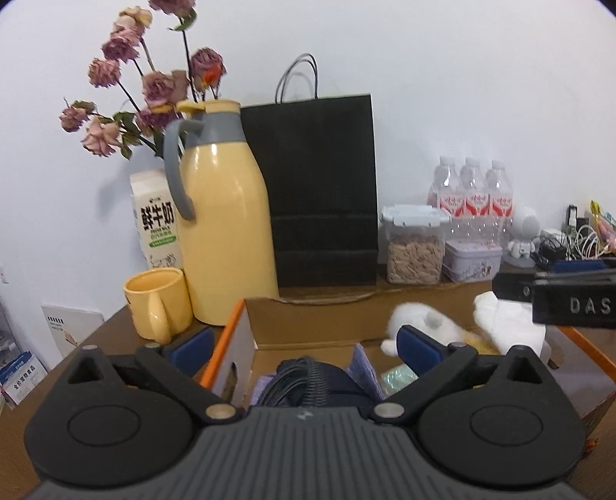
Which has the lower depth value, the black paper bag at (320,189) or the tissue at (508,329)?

tissue

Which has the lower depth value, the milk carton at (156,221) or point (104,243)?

milk carton at (156,221)

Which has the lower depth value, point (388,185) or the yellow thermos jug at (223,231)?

yellow thermos jug at (223,231)

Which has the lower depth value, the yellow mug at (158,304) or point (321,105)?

yellow mug at (158,304)

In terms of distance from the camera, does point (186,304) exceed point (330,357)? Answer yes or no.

yes

